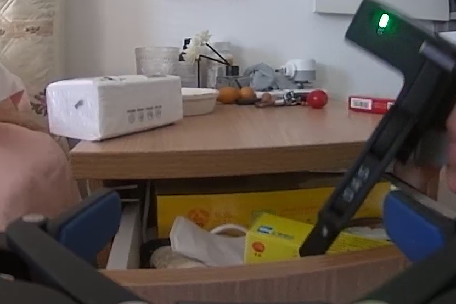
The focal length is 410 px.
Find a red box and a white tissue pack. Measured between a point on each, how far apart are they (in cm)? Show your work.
Red box: pixel (361, 103), depth ~ 57.4 cm
White tissue pack: pixel (111, 106), depth ~ 37.7 cm
Difference in the image plane ~ 29.3 cm
Depth difference = 57.4 - 37.7 = 19.7 cm
Straight-line distance = sqrt(difference in the image plane**2 + depth difference**2) = sqrt(29.3**2 + 19.7**2) = 35.3 cm
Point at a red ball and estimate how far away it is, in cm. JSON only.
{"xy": [315, 98], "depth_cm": 61.8}
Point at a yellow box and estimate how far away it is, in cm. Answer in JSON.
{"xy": [273, 237], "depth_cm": 32.9}
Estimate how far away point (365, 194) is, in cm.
23.7
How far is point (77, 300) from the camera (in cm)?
6.2
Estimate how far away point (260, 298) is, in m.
0.191
